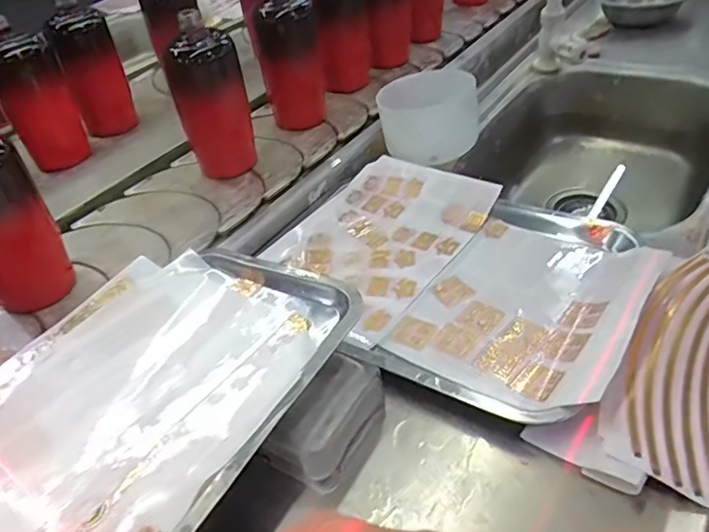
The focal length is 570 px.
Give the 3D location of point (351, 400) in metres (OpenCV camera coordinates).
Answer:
(-0.002, 0.095, 0.401)

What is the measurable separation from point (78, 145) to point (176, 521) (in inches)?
23.99

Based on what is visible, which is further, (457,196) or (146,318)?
(457,196)

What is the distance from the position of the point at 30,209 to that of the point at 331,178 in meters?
0.33

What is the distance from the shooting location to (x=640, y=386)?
16.53 inches

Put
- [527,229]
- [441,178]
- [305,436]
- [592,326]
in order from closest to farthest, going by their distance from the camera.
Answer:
[305,436] → [592,326] → [527,229] → [441,178]

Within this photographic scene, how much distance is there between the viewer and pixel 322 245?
624mm

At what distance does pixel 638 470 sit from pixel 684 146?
737mm

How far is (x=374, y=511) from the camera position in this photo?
0.39m

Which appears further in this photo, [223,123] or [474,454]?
[223,123]

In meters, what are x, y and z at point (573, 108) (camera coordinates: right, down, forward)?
(0.421, -0.302, 1.092)

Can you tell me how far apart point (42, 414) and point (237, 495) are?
0.531 ft

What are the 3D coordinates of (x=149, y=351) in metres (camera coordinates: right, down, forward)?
(-0.168, 0.070, 0.466)

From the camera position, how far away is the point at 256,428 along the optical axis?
1.239 ft

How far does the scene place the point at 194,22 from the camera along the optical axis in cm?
64.0

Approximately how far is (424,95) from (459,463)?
465 mm

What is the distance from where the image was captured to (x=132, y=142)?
2.636 ft

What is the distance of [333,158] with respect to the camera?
28.93 inches

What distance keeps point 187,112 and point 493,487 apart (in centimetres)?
52.5

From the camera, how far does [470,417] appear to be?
1.415 ft

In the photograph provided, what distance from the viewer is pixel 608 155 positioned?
862 millimetres

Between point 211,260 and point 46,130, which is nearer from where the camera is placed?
point 211,260

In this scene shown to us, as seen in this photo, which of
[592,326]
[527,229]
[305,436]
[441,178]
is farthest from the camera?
[441,178]
